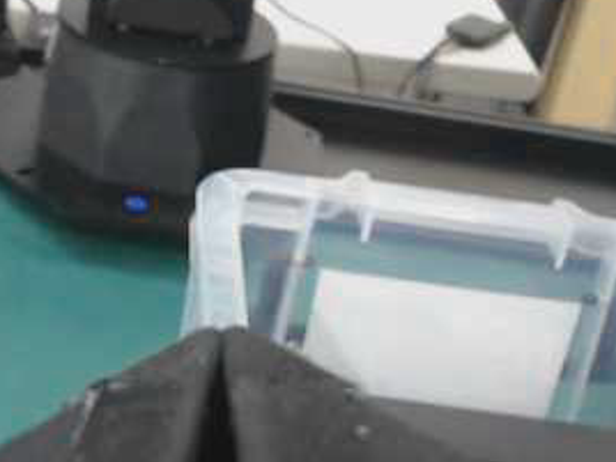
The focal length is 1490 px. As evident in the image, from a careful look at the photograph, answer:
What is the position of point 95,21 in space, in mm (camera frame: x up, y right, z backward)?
(103, -105, -738)

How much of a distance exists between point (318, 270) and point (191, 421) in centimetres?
38.5

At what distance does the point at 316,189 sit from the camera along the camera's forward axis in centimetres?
49.1

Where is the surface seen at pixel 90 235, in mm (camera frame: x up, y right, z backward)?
(-2, -109, -750)

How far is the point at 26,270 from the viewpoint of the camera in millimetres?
717

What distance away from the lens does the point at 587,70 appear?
1929 mm

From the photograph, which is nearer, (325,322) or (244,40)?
(325,322)

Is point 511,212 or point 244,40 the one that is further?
point 244,40

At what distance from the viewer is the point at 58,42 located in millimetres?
746

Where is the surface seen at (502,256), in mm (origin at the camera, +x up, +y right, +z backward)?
(-9, 64, -502)

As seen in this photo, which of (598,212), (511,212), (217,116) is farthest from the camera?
(598,212)

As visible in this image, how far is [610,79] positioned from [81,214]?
1332mm

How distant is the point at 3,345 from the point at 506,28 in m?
0.614

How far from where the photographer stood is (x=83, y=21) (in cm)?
74.1

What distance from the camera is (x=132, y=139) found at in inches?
28.79

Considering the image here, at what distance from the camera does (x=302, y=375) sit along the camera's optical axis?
5.04 inches

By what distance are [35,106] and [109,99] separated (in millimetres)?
95

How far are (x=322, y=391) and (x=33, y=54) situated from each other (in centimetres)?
76.8

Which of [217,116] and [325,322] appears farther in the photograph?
[217,116]

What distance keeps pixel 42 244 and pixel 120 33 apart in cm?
11.1

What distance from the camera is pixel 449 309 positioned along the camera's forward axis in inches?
20.03

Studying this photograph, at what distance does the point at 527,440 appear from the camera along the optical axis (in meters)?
0.473

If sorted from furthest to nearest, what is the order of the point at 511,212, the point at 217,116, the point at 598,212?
the point at 598,212 → the point at 217,116 → the point at 511,212
